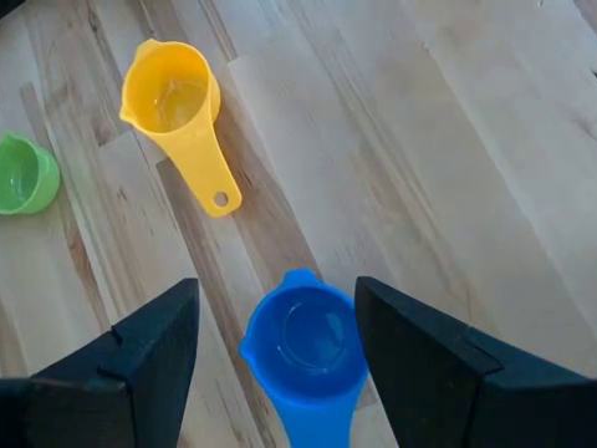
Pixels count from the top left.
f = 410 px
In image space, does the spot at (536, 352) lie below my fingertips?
Yes
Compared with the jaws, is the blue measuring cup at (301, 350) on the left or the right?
Right
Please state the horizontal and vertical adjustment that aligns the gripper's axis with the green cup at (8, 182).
Left: 22.6 centimetres, down: 3.5 centimetres
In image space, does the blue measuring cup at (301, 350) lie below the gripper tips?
Yes
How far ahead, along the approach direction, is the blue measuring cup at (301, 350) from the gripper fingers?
~14.1 centimetres
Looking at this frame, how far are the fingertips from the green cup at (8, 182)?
~34.5 centimetres
